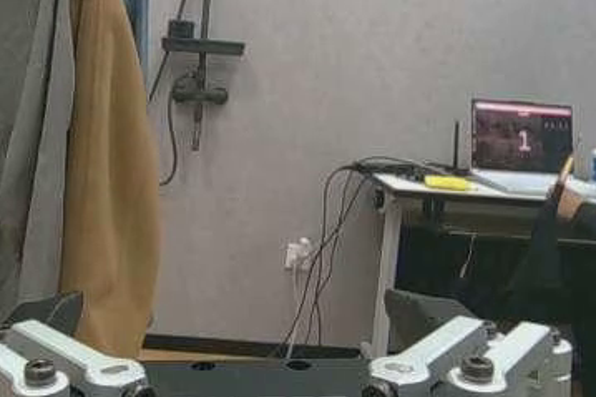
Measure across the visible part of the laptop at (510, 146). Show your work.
True span ≈ 33.2 cm
Endpoints: (471, 145), (571, 150)
Span in the image = √((571 - 471)² + (150 - 145)²) = 100 px
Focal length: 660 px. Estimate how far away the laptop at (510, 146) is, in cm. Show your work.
Depth = focal length × true span / span in the image = 660 × 33.2 / 100 = 219.1 cm
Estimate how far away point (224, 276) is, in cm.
236.8
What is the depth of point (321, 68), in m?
2.280
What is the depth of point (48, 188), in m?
0.768
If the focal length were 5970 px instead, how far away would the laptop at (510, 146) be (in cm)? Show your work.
Depth = focal length × true span / span in the image = 5970 × 33.2 / 100 = 1982.0 cm
